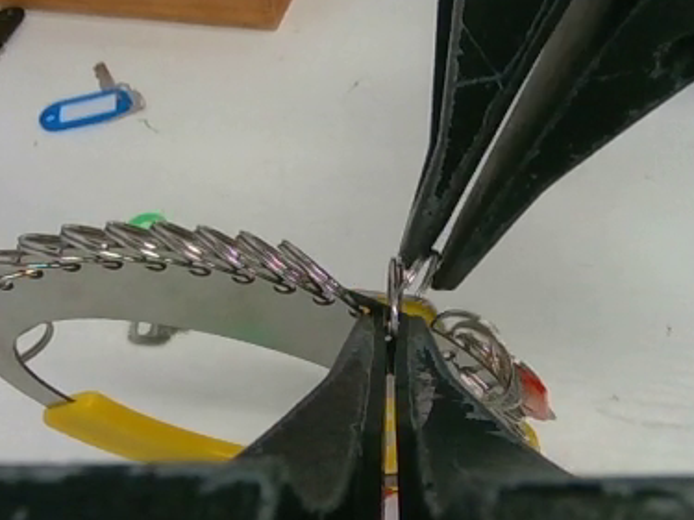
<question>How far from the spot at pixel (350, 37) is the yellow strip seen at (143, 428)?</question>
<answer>28.5 cm</answer>
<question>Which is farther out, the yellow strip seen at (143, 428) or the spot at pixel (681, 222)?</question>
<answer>the spot at pixel (681, 222)</answer>
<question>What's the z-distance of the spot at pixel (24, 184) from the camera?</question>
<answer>36.8 cm</answer>
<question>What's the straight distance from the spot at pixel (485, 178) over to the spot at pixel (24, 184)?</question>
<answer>29.7 cm</answer>
